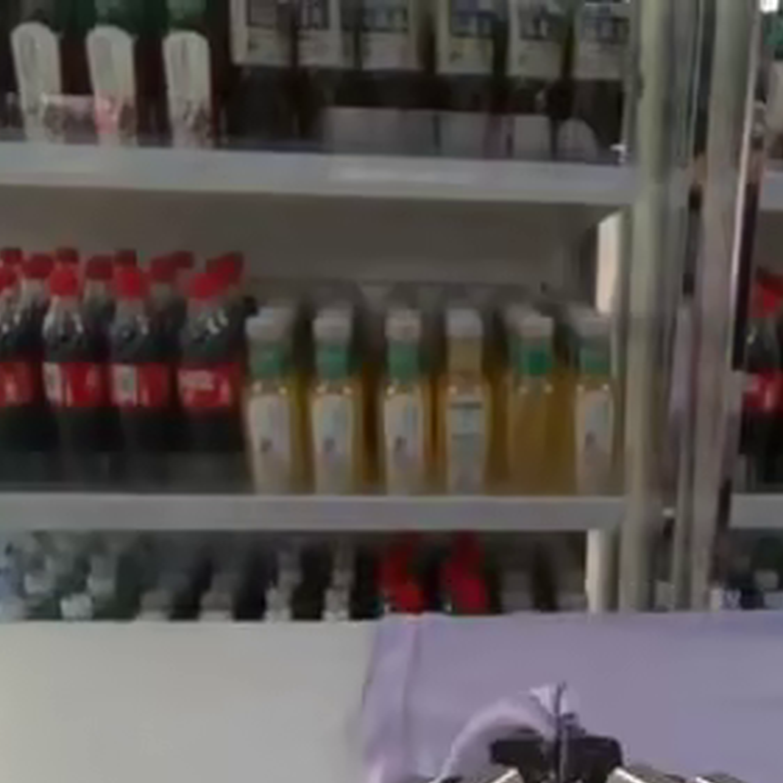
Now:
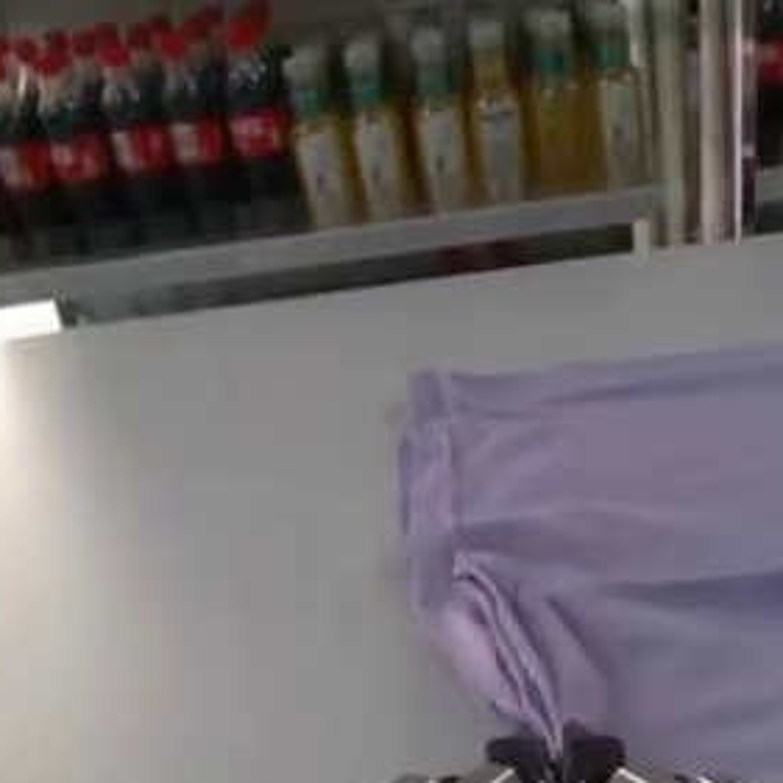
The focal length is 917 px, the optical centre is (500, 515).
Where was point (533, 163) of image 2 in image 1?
[499, 457]
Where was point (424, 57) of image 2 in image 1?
[398, 336]
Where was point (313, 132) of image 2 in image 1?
[267, 393]
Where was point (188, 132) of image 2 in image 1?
[129, 374]
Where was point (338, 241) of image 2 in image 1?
[278, 507]
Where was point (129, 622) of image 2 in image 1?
out of view
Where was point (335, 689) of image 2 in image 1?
out of view
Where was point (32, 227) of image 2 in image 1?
out of view
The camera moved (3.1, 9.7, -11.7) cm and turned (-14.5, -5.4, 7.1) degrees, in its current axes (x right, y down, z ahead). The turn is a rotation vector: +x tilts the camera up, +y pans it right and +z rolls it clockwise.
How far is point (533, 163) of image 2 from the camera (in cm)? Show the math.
Same point in image 1: (499, 457)
Lens distortion: small
Without the rotation = (499, 457) rotated by (14.5, 5.4, -7.1) degrees = (566, 210)
Shift in y = 210 - 163 = 47 px
Pixels from centre = 210 - 515 = -305 px
Depth = (focal length * move down - pixels from centre * move ahead) / shift = (917 * 9.7 - (-305) * (-11.7)) / 47 = (8894.9 - 3568.5) / 47 = 5326.4 / 47 = 113.3 cm
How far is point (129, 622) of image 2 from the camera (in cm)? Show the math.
Same point in image 1: out of view, so can't triangulate
Depth by eye ~ 33.9 cm
